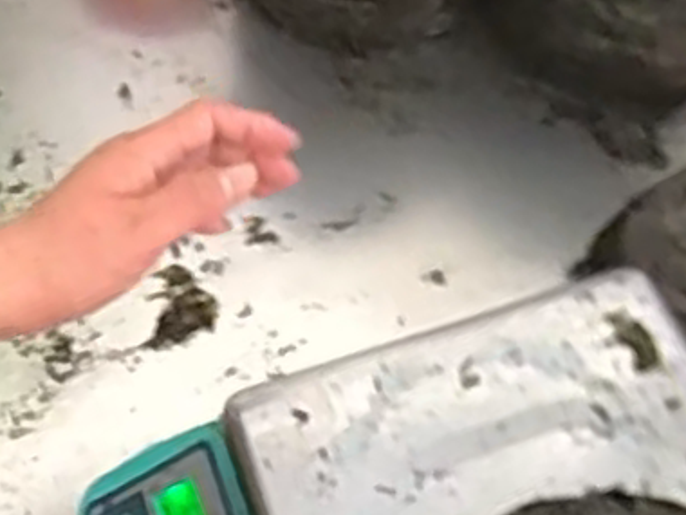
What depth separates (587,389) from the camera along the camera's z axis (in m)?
0.573

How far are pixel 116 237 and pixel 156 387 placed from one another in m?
0.318

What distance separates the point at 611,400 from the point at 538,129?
32.1 cm

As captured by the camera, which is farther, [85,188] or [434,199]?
[434,199]

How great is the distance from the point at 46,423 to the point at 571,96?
44.6 centimetres

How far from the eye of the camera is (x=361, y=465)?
1.775ft

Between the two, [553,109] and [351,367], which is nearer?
[351,367]

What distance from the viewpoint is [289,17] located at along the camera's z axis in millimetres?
832

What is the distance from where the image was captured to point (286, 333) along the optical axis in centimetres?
74.9

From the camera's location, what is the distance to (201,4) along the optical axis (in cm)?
86.1

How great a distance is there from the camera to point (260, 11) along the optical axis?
0.858 meters

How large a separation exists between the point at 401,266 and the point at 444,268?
2.9 centimetres

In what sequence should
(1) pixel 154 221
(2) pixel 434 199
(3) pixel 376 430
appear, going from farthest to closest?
(2) pixel 434 199, (3) pixel 376 430, (1) pixel 154 221

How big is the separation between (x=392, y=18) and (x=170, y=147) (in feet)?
1.333

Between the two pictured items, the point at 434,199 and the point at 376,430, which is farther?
the point at 434,199

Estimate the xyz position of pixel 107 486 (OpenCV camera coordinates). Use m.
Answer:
(-0.121, 0.117, 0.588)

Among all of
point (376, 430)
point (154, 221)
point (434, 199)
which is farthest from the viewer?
point (434, 199)

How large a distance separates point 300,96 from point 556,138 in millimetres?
190

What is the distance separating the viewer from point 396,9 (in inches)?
31.97

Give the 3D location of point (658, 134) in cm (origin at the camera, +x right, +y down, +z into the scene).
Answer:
(22.6, -9.0, 83.9)

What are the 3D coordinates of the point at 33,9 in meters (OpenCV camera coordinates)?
(-0.241, -0.192, 0.848)

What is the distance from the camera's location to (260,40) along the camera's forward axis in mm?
852

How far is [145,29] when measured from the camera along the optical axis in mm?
846
